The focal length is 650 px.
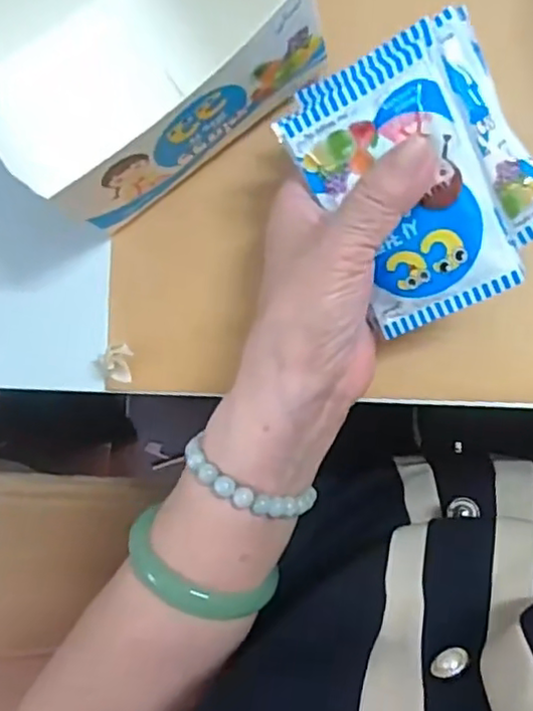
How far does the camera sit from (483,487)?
1.281ft

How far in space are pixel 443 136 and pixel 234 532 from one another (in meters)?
0.192

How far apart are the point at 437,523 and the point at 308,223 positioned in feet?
0.584

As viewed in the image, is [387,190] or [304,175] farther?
[304,175]

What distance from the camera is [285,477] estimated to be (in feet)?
0.966

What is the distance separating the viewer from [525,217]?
11.18 inches

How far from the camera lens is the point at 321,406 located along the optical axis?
28.1cm

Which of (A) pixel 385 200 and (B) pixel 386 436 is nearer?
(A) pixel 385 200

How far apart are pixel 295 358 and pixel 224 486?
66 mm

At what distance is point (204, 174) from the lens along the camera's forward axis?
33.9 cm

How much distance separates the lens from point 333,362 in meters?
0.271

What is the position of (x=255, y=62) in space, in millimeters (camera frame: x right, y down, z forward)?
(-4, -125, 284)

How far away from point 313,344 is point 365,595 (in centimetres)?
13.5

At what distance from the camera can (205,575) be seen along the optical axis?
29.2cm

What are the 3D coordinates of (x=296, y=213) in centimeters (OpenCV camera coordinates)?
(1.3, -6.2, 28.6)

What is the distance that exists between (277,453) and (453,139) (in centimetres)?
14.8

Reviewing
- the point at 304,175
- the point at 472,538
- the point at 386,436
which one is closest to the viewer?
the point at 304,175

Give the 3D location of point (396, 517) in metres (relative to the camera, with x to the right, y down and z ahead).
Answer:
(0.080, 0.099, 0.388)

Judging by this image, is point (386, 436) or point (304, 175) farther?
point (386, 436)

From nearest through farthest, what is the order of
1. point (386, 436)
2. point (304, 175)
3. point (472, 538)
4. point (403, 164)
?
point (403, 164)
point (304, 175)
point (472, 538)
point (386, 436)

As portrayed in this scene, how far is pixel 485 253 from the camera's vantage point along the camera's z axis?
0.268 m

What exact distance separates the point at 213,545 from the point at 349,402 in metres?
0.089

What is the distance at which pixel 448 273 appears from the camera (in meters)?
0.275
